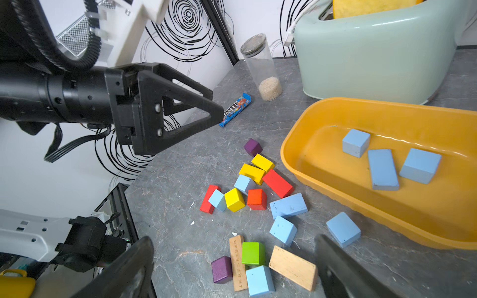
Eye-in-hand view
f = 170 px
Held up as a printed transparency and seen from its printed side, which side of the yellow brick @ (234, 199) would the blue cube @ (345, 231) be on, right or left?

Right.

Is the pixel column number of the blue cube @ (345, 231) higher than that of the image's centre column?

Yes.

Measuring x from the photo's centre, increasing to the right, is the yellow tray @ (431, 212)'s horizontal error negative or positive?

Positive.

